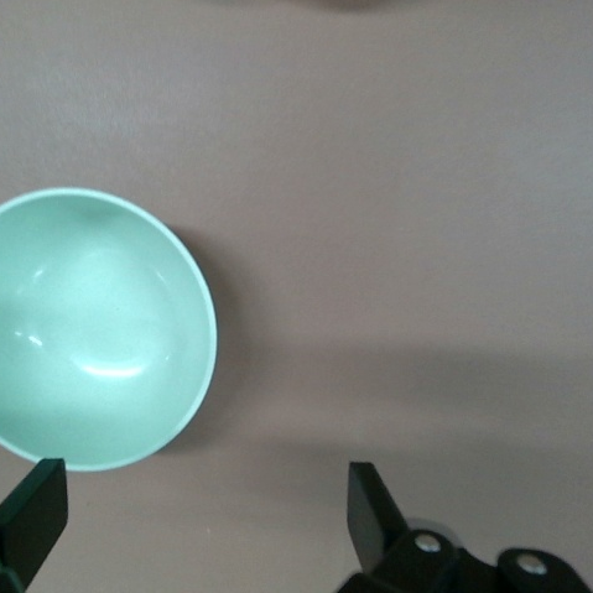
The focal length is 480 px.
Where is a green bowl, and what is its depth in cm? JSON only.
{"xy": [77, 328], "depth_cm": 27.6}
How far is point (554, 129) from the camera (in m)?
0.249
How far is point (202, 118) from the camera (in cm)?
26.0
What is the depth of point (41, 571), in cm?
29.9
